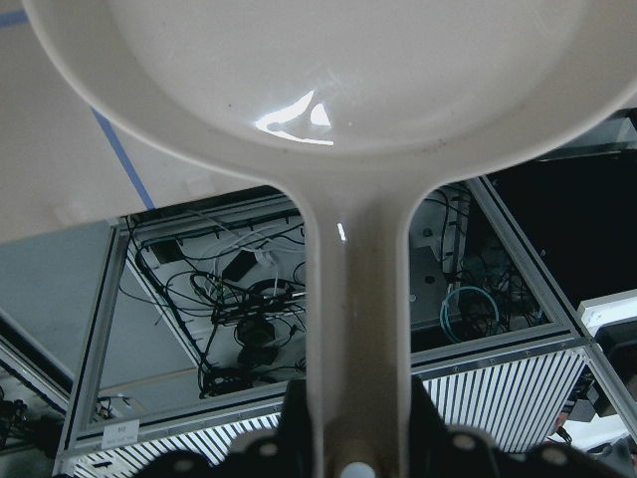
Work out how far the surface at (395, 84) is from the surface at (556, 240).
Options: 0.61 meters | 0.85 meters | 1.69 meters | 1.20 meters
1.20 meters

How far does the surface at (395, 84) lie from the point of view of this shot?
Options: 0.41 meters | 0.21 meters
0.21 meters

is the surface at (544, 78) more distant from the lens than the surface at (556, 240)
Options: No | Yes
No

Which sits closer to the camera, the surface at (311, 178) or the surface at (569, 245), in this frame?
Options: the surface at (311, 178) | the surface at (569, 245)
the surface at (311, 178)

